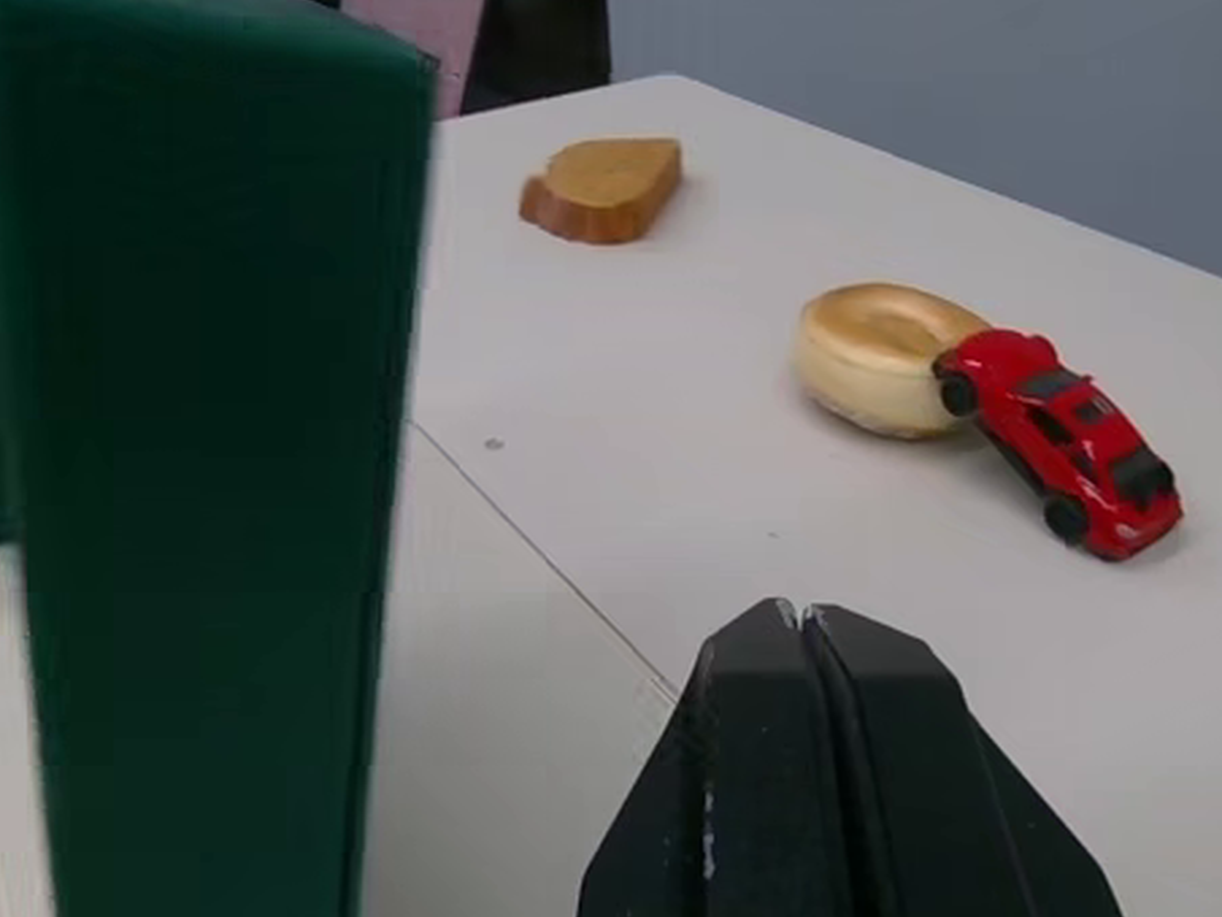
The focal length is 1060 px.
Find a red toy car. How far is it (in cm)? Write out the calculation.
Location: (1058, 428)
Opposite edges: (970, 338), (1148, 541)
Span in the image = √((1148 - 970)² + (541 - 338)²) = 270 px
True span ≈ 9.0 cm
Depth = focal length × true span / span in the image = 1060 × 9.0 / 270 = 35.3 cm
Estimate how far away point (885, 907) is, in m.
0.061
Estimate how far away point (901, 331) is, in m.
0.388
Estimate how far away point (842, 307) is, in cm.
39.5
